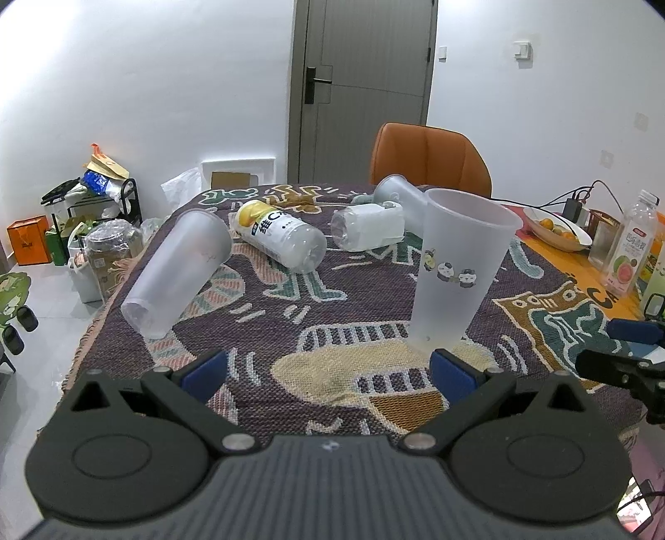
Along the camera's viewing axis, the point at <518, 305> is 35.3 cm out.
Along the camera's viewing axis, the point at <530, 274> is 43.0 cm out.
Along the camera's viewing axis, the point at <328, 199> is 59.9 cm out.
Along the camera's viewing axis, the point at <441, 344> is 27.5 cm out.
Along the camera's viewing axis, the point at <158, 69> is 125.1 cm out.
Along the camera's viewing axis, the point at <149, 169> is 157.1 cm out.
